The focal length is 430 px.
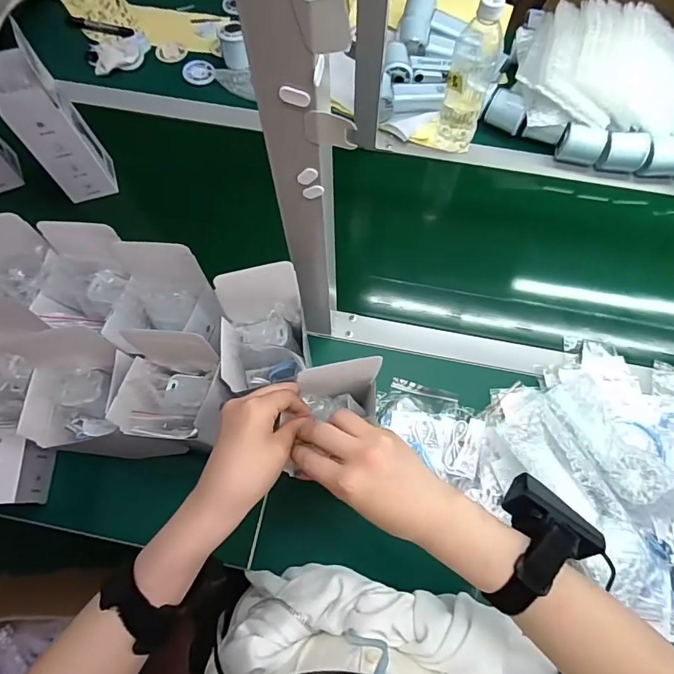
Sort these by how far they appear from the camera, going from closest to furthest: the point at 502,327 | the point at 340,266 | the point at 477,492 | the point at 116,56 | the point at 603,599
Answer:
1. the point at 603,599
2. the point at 477,492
3. the point at 502,327
4. the point at 116,56
5. the point at 340,266

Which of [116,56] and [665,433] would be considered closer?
[665,433]

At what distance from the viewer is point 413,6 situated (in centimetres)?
74.3

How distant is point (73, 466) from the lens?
532 millimetres

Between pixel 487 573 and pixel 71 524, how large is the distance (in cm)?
47.7

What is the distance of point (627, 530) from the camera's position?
419 millimetres

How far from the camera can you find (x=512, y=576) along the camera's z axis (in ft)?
0.961

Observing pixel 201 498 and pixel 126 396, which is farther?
pixel 126 396

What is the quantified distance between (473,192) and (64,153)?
2.919ft

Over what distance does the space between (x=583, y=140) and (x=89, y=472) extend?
2.738 ft

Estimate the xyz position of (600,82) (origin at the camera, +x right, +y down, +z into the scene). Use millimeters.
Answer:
(388, -375, 624)

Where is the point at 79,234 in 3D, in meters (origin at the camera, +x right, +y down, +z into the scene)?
(-0.232, -0.093, 0.393)

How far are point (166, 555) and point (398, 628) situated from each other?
0.629ft

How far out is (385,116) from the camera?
2.297 feet

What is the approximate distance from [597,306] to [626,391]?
13.9 centimetres

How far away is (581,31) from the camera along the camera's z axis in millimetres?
651

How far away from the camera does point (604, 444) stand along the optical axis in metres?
0.465

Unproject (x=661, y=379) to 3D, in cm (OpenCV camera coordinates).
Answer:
(43.1, 5.6, 56.3)

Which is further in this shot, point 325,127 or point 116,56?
point 116,56

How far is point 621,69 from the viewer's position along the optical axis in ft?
2.059

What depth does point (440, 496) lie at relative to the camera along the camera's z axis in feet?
1.026

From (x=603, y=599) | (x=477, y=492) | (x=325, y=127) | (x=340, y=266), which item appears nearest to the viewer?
(x=325, y=127)

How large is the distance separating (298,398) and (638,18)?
80.3 centimetres
